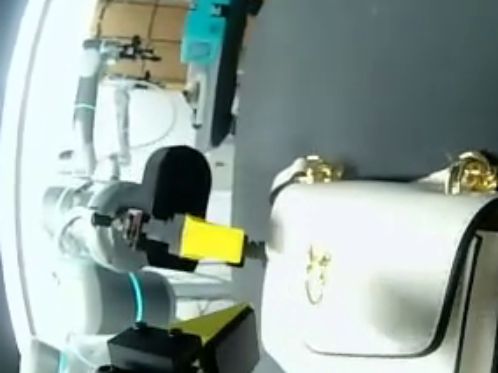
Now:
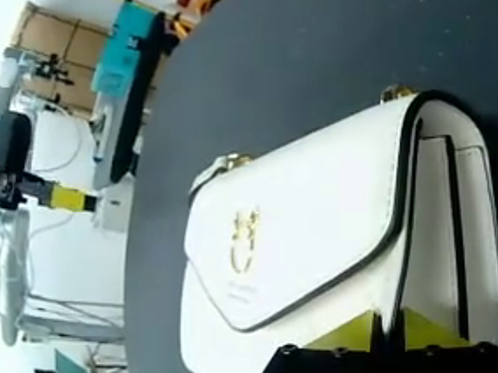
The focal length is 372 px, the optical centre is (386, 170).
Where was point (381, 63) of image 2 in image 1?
[483, 1]
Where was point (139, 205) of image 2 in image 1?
[241, 168]
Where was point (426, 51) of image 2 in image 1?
out of view
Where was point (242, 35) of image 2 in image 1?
out of view
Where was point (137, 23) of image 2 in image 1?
out of view
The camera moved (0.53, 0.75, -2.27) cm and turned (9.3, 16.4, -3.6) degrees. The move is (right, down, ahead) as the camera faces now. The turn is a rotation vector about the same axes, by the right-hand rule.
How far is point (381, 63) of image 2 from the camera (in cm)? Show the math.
In image 1: (483, 1)
Lens distortion: too large to triangulate
Depth: about 22.0 cm
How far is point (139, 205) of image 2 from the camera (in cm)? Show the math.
In image 1: (241, 168)
Lens distortion: too large to triangulate
Depth: about 59.3 cm
